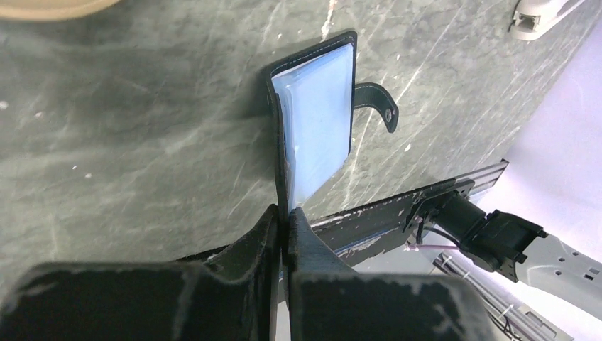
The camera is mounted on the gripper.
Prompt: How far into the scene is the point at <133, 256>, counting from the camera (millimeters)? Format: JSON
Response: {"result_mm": 195}

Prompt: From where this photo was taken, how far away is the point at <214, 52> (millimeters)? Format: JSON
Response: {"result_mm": 152}

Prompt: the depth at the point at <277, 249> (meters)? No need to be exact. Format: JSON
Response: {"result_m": 0.10}

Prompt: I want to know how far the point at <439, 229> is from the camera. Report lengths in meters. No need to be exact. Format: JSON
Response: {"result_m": 0.53}

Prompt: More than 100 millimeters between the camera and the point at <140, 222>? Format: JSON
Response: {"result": true}

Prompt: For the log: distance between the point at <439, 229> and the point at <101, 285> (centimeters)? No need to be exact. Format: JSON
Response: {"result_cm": 57}

